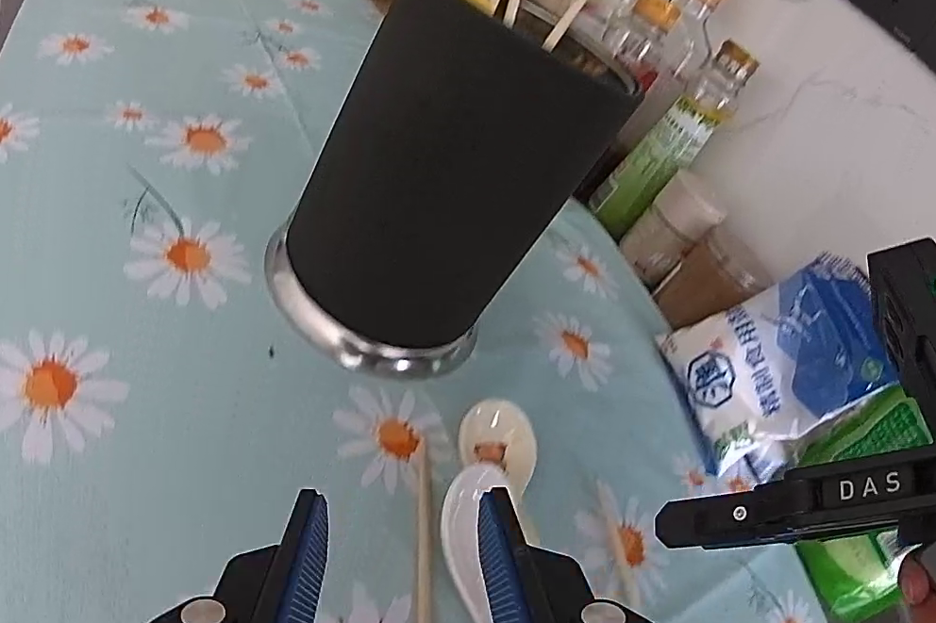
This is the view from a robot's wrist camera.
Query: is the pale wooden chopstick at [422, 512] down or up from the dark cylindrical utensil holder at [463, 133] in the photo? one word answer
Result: down
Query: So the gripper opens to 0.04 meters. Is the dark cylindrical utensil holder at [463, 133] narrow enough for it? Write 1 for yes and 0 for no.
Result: 0
